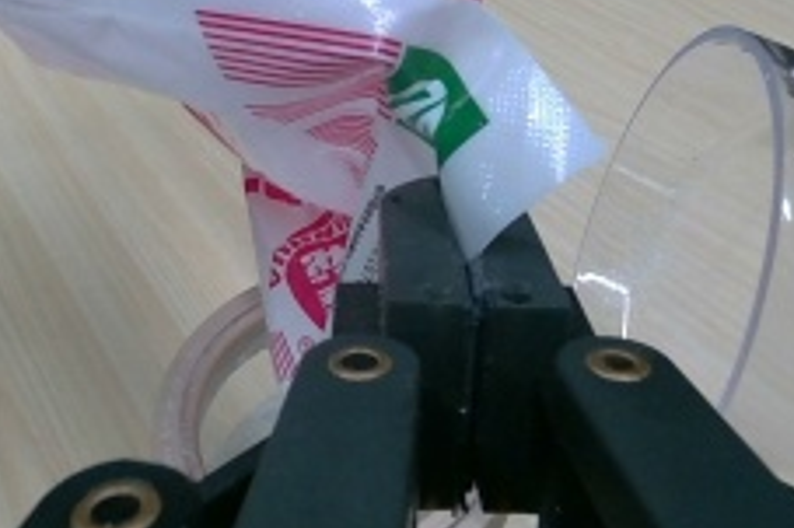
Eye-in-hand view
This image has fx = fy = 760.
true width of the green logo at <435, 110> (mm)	13
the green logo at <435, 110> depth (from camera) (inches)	4.1
